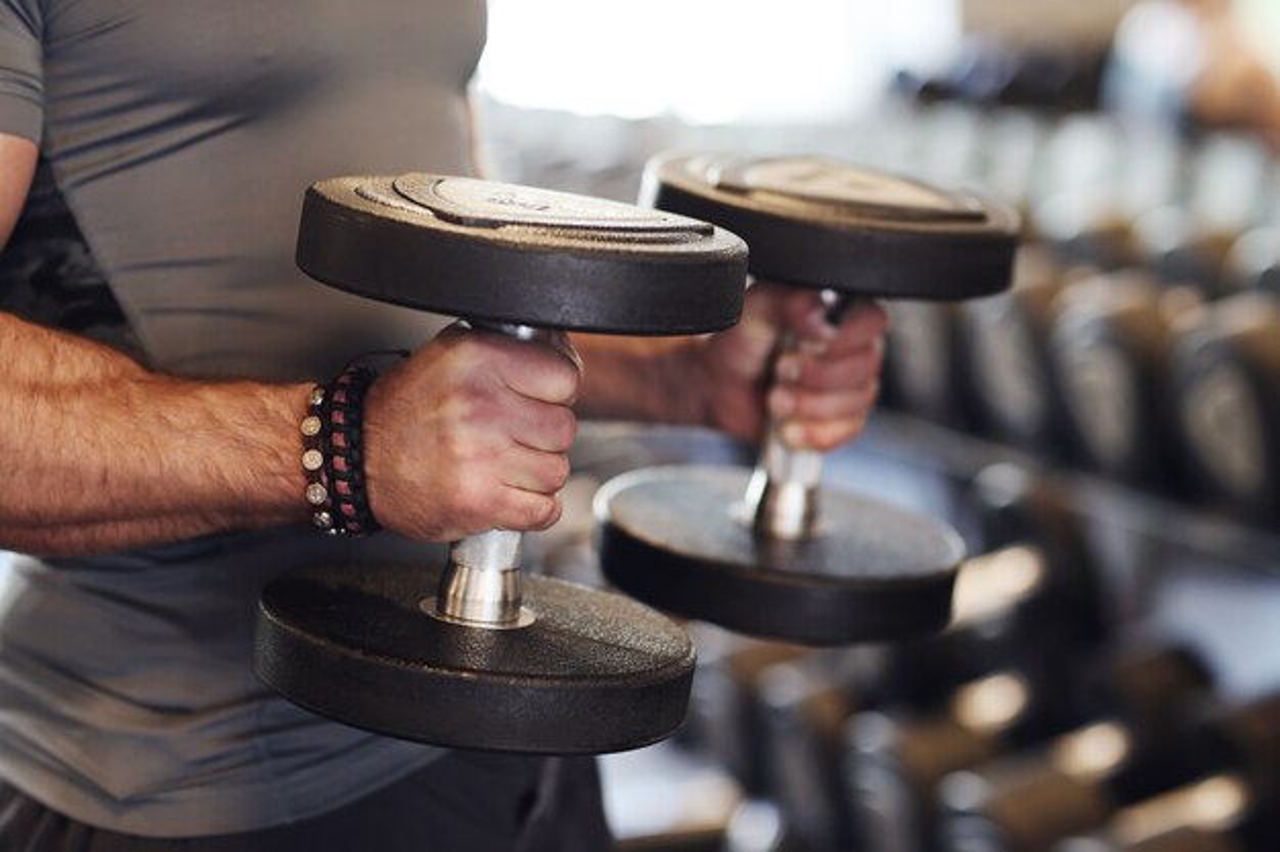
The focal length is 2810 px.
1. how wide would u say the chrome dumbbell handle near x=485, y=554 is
around 0.1 feet
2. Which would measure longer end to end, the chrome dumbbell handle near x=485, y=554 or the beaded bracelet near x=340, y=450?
the chrome dumbbell handle
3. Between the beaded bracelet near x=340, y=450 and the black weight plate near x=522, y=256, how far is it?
around 0.5 feet
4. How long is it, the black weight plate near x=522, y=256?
around 0.6 feet
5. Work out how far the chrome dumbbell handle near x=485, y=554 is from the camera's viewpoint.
around 4.1 feet
